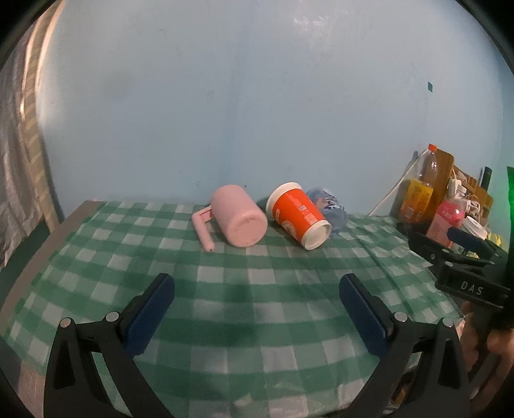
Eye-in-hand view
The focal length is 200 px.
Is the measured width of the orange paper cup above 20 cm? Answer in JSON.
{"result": false}

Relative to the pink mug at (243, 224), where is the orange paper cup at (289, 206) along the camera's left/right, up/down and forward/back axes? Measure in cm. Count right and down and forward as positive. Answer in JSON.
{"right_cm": 7.9, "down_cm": -2.9, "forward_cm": 4.7}

